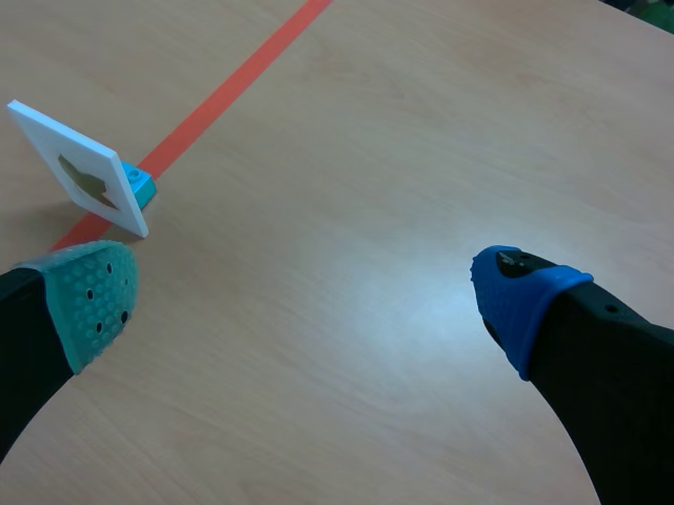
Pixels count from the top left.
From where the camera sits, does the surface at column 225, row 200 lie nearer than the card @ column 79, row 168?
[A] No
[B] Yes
[A] No
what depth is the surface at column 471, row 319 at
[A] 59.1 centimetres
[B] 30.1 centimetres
[B] 30.1 centimetres
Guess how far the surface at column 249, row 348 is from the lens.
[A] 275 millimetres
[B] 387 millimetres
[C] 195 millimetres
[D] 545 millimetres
[A] 275 millimetres
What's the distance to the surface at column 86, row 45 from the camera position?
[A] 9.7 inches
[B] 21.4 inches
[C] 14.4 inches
[C] 14.4 inches
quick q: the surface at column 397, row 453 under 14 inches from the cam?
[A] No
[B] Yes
[B] Yes
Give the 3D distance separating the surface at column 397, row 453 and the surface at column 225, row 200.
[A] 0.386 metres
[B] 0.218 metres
[B] 0.218 metres
